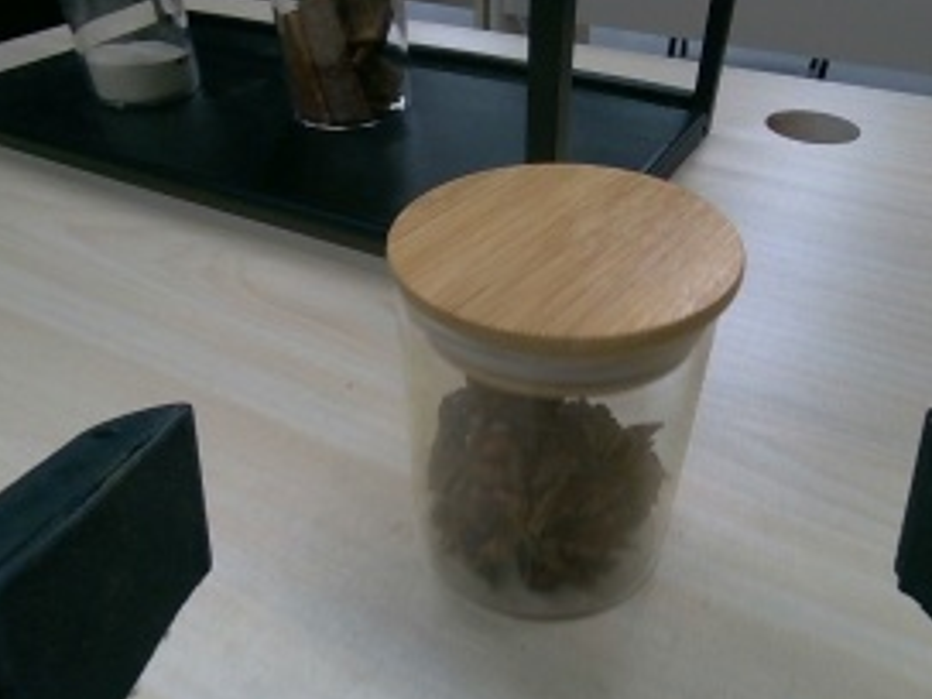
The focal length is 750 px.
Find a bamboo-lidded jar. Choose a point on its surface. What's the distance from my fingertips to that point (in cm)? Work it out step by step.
Where the fingertips would meet: pixel (537, 424), depth: about 11.2 cm
Bamboo-lidded jar: pixel (567, 265), depth: about 13.5 cm
Forward = object depth - fingertip depth = 13.5 - 11.2 = 2.3 cm
Right of the fingertips: about 0.7 cm
Down from the fingertips: about -2.7 cm
Distance = sqrt(forward^2 + right^2 + down^2) = sqrt(2.3^2 + 0.7^2 + (-2.7)^2) = 3.6 cm
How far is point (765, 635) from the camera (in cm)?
17.1
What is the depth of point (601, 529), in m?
0.155
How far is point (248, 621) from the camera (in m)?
0.176
